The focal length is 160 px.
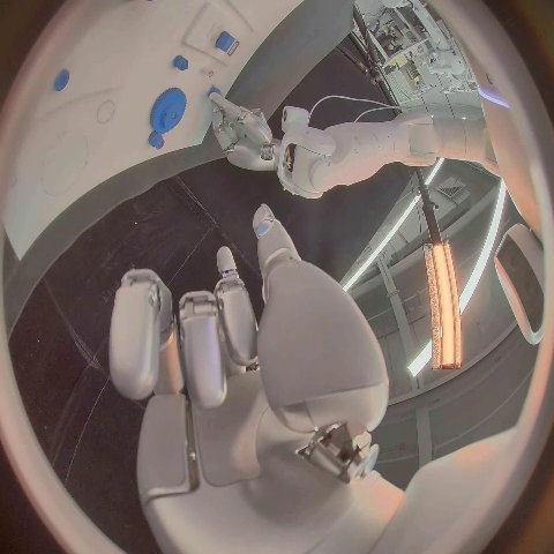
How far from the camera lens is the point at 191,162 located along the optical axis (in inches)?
13.16

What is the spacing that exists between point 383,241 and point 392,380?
1.781 meters

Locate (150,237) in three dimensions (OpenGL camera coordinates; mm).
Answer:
(-587, 152, -611)

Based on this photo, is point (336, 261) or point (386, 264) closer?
point (336, 261)

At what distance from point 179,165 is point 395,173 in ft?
5.151

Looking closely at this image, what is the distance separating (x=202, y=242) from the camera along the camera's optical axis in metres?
0.834

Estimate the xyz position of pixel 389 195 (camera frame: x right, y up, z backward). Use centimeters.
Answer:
(104.3, 57.6, -108.5)

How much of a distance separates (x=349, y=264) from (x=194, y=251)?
1218mm

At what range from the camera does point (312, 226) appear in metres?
1.103

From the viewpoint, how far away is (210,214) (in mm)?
911

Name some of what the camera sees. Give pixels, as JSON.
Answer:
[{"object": "board", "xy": [81, 163]}]

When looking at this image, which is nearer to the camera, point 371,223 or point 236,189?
point 236,189

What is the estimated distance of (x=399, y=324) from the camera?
5.634ft

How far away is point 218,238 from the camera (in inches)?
36.59

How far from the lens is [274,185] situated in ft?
3.042

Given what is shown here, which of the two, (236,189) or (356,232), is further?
(356,232)

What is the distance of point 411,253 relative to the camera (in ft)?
7.459

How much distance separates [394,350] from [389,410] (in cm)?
123.4
